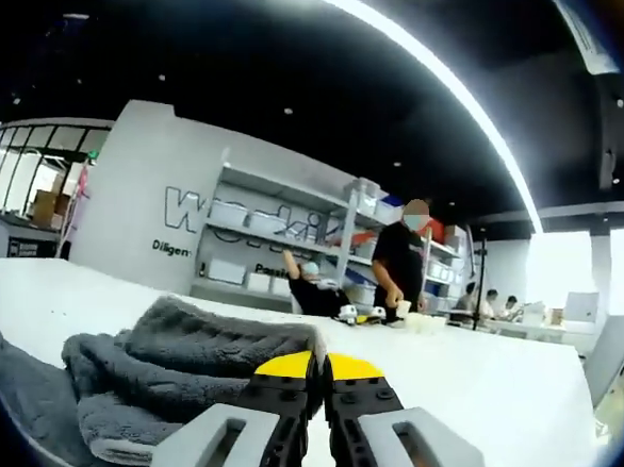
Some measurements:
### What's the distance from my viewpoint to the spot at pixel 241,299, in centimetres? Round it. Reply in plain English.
In this image, the depth of the spot at pixel 241,299 is roughly 243 centimetres.

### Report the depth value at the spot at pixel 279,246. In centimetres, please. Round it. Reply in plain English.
The spot at pixel 279,246 lies at roughly 281 centimetres from the camera.

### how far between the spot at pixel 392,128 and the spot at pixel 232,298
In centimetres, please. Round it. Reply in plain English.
The Euclidean distance from the spot at pixel 392,128 to the spot at pixel 232,298 measures 272 centimetres.

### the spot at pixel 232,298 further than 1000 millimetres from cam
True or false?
True

